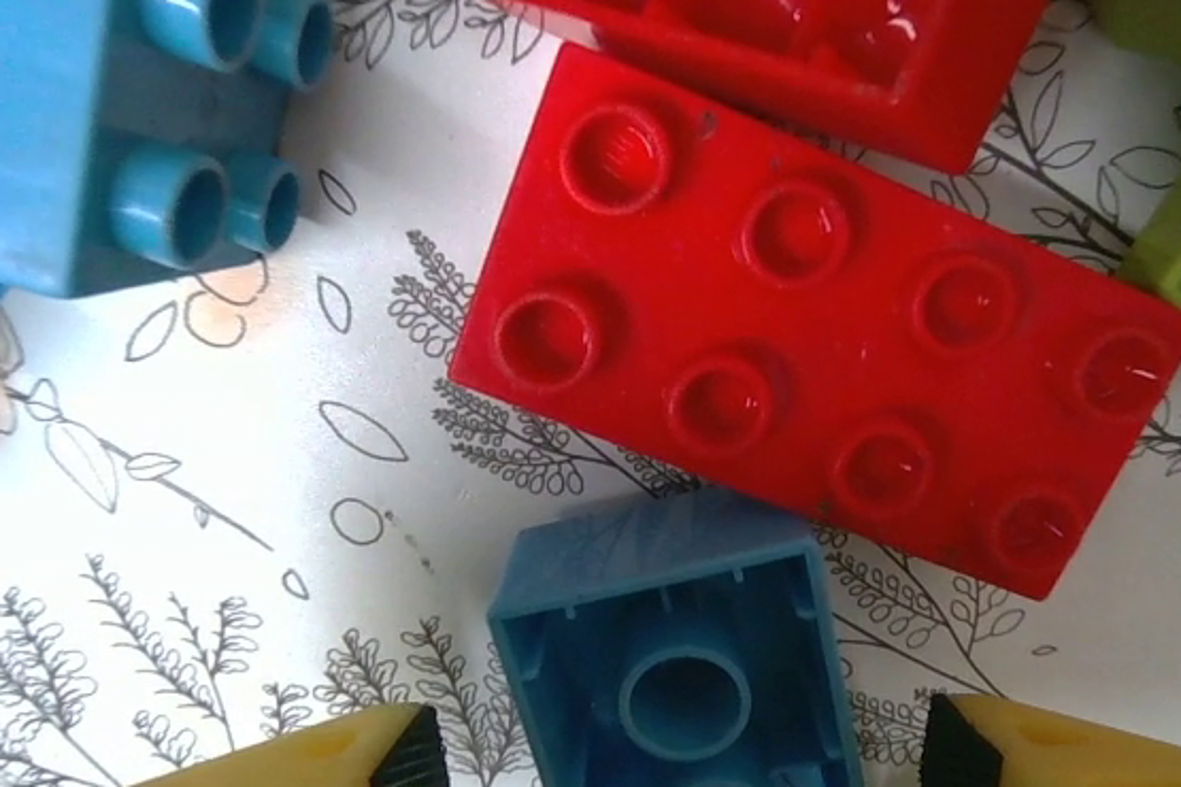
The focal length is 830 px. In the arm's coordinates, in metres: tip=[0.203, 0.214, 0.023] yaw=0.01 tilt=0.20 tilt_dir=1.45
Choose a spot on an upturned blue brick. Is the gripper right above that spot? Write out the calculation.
Upturned blue brick: at (679, 698)
Where the gripper would land: (685, 737)
Error right in the picture ~ -0.001 m
Error up in the picture ~ 0.008 m
Picture right, in the arm's axes = (cos(yaw), sin(yaw)) = (cos(0.01), sin(0.01)) = (1.000, 0.010)
Picture up, in the arm's axes = (-sin(yaw), cos(yaw)) = (-0.010, 1.000)
Move = error right * picture right + error up * picture up = -0.001 * (1.000, 0.010) + 0.008 * (-0.010, 1.000) = (-0.001, 0.008) m
Target = tip + move = (0.203, 0.214) + (-0.001, 0.008) = (0.202, 0.222) m
Distance to move = sqrt((-0.001)**2 + 0.008**2) = 0.008 m
Lined up (within 0.02 m)? 0.008 < 0.02, so yes
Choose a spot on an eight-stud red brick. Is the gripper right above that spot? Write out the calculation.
Eight-stud red brick: at (820, 349)
Where the gripper would land: (685, 737)
Error right in the picture ~ 0.012 m
Error up in the picture ~ 0.045 m
Picture right, in the arm's axes = (cos(yaw), sin(yaw)) = (cos(0.01), sin(0.01)) = (1.000, 0.010)
Picture up, in the arm's axes = (-sin(yaw), cos(yaw)) = (-0.010, 1.000)
Move = error right * picture right + error up * picture up = 0.012 * (1.000, 0.010) + 0.045 * (-0.010, 1.000) = (0.012, 0.045) m
Target = tip + move = (0.203, 0.214) + (0.012, 0.045) = (0.215, 0.259) m
Distance to move = sqrt(0.012**2 + 0.045**2) = 0.047 m
Lined up (within 0.02 m)? 0.047 >= 0.02, so no
